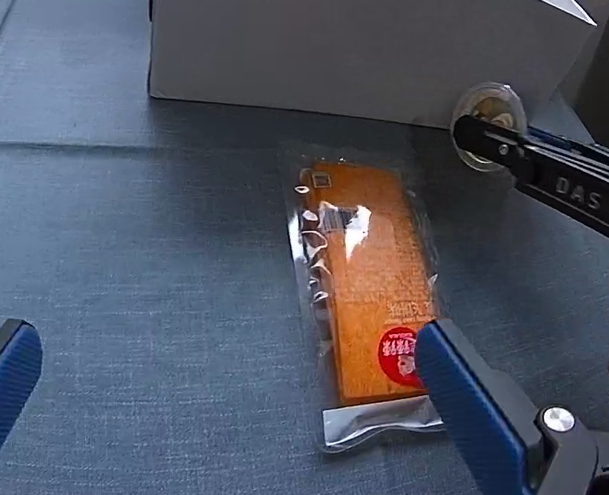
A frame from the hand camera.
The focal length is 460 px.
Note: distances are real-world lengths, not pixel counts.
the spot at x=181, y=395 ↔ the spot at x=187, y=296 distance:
4.4 centimeters.
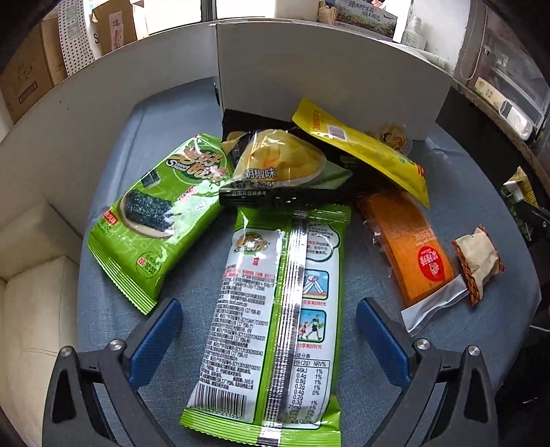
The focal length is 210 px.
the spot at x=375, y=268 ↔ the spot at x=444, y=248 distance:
8.3 centimeters.
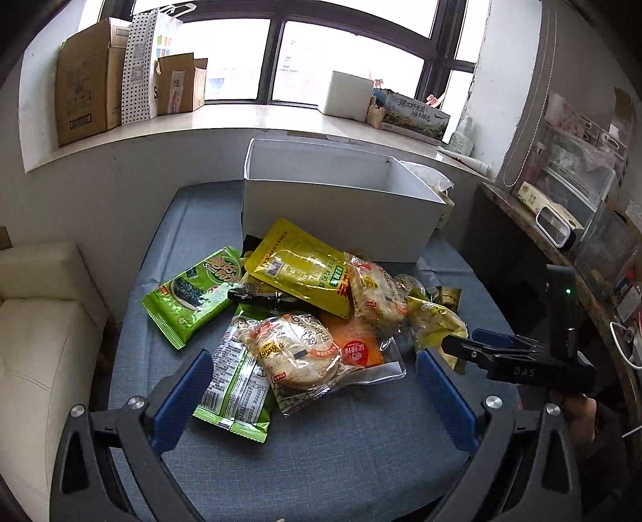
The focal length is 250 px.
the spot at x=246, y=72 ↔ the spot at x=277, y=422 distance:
111.4 centimeters.
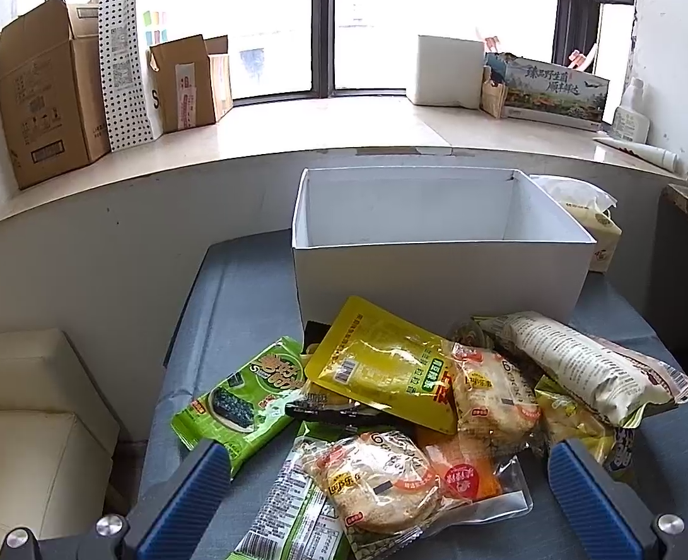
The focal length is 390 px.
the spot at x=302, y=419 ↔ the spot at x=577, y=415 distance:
21.0 centimeters.
